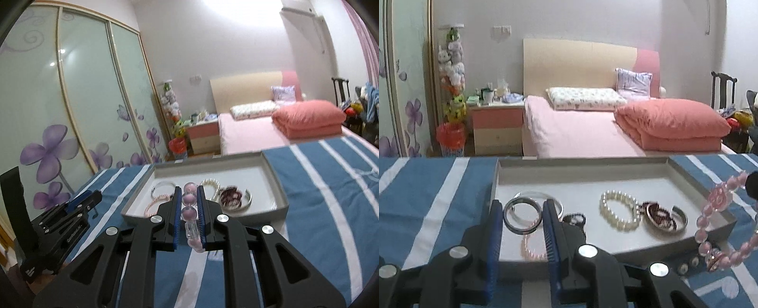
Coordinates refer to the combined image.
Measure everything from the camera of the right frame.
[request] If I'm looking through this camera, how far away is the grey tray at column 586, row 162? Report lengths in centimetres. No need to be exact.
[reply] 41
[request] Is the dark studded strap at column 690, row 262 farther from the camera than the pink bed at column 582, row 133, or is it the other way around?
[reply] pink bed
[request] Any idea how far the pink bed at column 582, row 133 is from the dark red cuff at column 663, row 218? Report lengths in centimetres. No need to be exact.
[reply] 118
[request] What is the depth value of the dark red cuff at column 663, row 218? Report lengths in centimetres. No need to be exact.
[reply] 31
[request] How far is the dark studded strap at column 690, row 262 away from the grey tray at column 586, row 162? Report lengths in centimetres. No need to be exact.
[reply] 24
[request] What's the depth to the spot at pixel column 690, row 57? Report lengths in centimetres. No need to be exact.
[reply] 252
